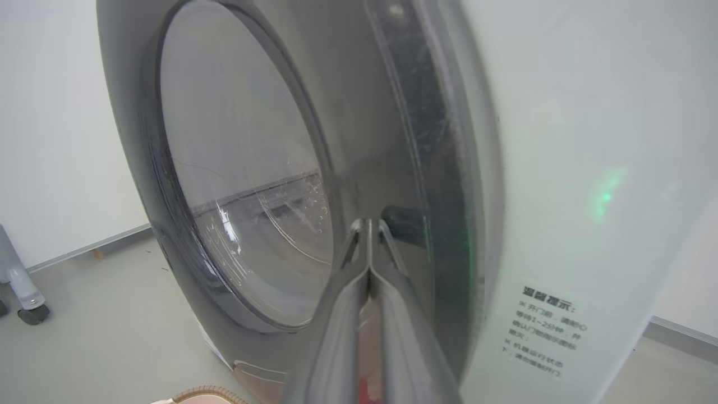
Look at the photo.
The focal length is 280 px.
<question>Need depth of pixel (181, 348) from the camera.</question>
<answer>0.635 m</answer>
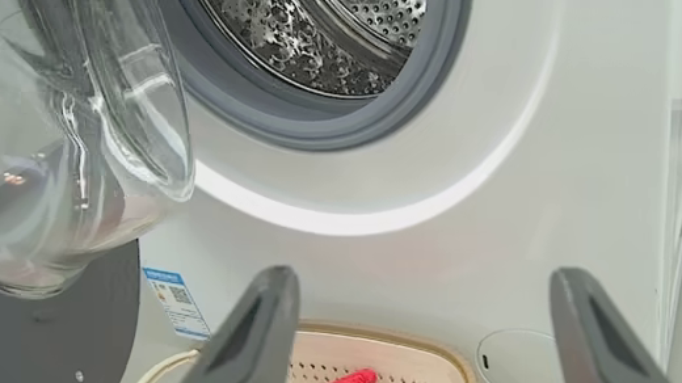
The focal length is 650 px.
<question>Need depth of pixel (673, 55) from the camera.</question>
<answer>0.402 m</answer>
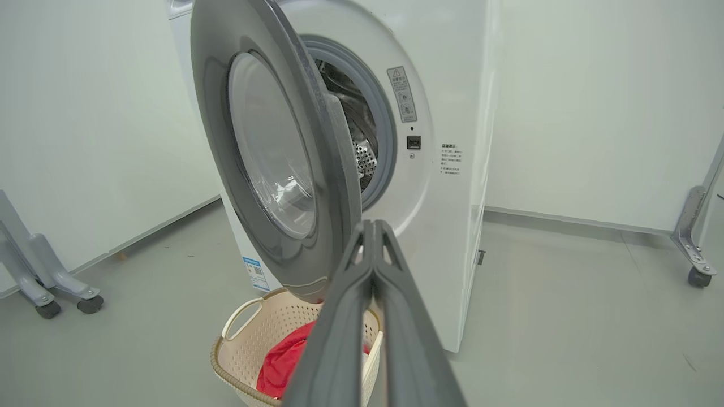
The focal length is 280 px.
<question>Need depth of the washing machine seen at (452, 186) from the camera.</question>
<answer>0.436 m</answer>
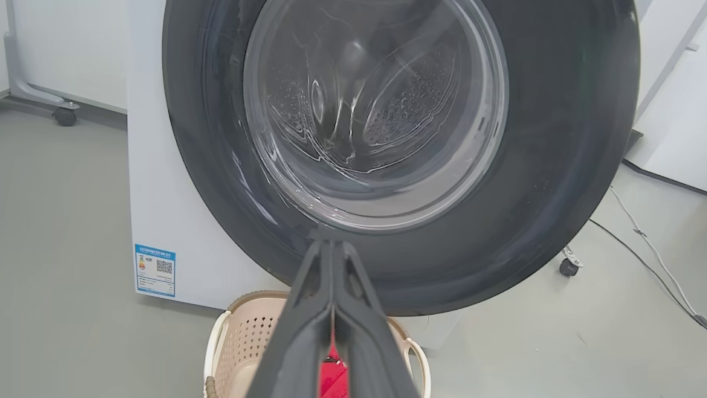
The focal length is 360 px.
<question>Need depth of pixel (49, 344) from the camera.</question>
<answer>0.481 m</answer>
